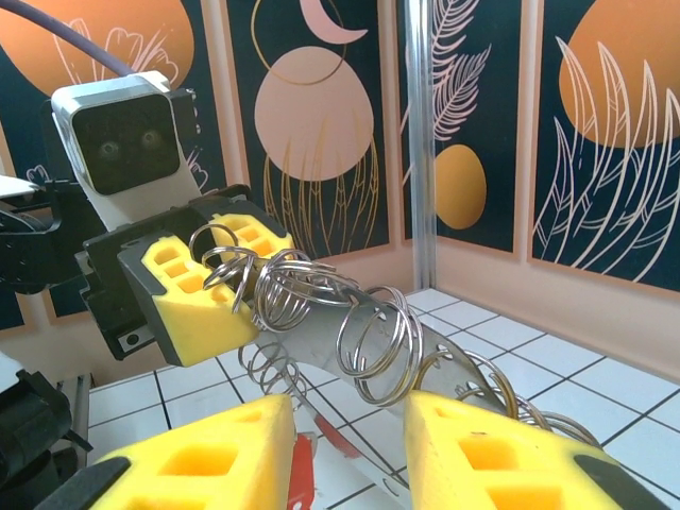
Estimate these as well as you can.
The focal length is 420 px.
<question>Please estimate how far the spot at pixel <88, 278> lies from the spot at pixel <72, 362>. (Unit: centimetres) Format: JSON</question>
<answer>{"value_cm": 61.8}</answer>
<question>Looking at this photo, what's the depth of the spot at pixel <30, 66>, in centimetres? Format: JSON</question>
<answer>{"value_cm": 58.8}</answer>
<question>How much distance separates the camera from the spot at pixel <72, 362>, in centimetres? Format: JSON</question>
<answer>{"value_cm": 69.7}</answer>
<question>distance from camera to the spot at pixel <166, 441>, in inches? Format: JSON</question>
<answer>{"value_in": 2.7}</answer>
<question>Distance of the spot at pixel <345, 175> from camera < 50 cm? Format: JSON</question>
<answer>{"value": false}</answer>
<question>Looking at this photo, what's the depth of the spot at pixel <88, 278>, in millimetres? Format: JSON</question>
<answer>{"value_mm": 199}</answer>
